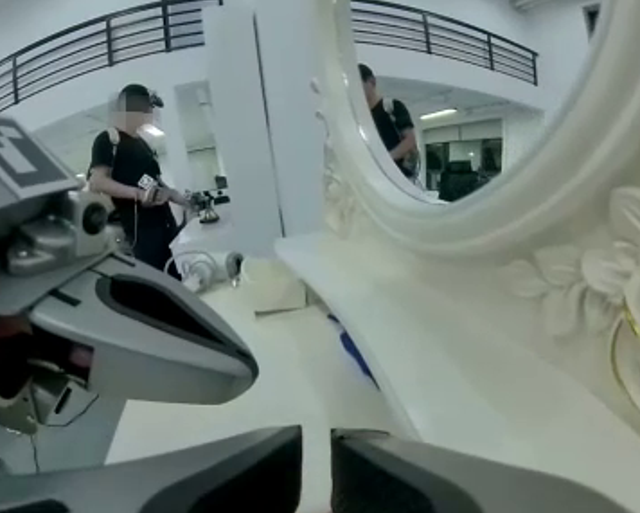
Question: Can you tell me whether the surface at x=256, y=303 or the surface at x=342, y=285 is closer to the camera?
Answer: the surface at x=342, y=285

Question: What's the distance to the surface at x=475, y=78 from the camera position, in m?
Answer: 3.907 m

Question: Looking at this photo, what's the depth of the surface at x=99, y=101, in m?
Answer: 2.716 m

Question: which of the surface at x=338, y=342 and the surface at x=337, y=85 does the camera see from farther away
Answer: the surface at x=337, y=85

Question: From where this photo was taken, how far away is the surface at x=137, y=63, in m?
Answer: 2.739 m

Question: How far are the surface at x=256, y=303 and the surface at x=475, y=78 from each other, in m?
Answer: 5.394 m

